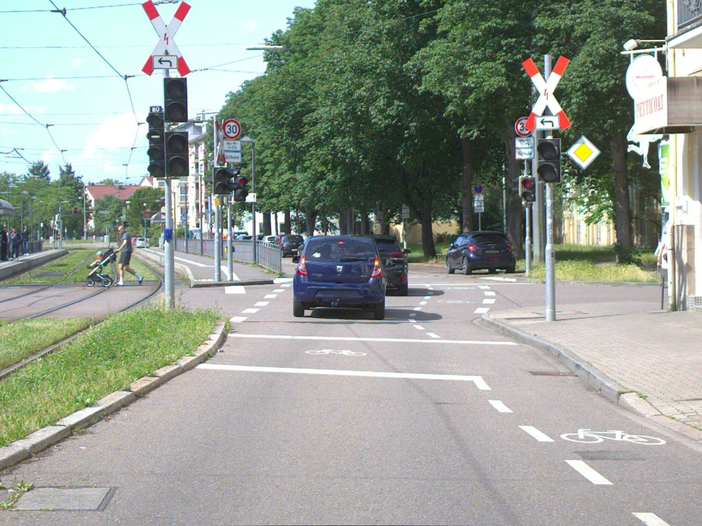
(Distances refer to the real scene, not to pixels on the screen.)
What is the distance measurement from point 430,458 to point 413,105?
154ft

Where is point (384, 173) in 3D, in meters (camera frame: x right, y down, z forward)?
(1.62, -4.27, 72.22)

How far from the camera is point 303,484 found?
29.5 ft

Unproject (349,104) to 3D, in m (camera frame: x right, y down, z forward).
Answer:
(-0.08, -6.13, 58.48)

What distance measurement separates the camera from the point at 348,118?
191 ft

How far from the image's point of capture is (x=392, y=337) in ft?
72.2

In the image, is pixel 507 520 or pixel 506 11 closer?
pixel 507 520

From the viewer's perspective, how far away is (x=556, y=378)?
16.7m

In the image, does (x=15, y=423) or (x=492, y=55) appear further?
(x=492, y=55)

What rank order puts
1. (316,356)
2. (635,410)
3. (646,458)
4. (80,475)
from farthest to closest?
(316,356) > (635,410) > (646,458) > (80,475)

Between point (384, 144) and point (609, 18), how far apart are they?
24612 millimetres

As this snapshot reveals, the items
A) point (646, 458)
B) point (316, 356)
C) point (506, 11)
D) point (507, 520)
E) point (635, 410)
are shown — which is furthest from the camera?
point (506, 11)

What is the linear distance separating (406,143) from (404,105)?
10.6m

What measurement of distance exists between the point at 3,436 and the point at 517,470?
345 cm

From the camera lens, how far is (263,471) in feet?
31.5

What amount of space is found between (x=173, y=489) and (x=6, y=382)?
5939mm

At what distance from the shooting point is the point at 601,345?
20105 mm

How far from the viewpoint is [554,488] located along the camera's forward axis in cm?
931

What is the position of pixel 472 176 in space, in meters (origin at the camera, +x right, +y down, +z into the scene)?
(5.34, -3.77, 66.16)

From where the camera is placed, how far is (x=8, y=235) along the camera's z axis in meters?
74.2

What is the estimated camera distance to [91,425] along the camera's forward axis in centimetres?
1125

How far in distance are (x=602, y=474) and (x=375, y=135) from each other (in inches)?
2170

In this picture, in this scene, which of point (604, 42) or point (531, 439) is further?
point (604, 42)
